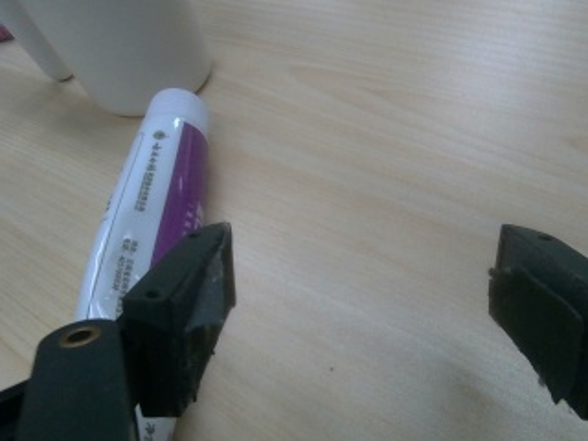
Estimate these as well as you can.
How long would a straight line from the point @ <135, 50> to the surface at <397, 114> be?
5.0 inches.
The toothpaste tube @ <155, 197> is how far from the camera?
5.8 inches.
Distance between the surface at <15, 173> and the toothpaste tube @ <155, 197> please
4.5 inches.
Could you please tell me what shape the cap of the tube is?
The cap is round, like a short cylinder.
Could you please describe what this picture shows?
A white and purple tube lies on a light wood-grain surface beside the black jaws of a gripper, with part of a white object standing behind it.
